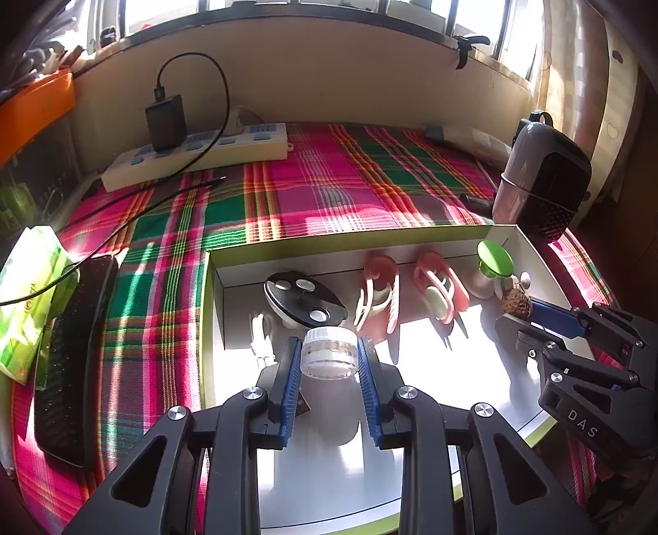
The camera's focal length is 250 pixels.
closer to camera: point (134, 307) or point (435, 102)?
point (134, 307)

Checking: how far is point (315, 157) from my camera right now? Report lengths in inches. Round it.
11 inches

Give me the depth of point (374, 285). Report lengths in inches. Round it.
6 inches

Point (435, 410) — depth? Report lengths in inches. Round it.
3 inches

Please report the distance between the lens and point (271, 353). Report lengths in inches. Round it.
5 inches

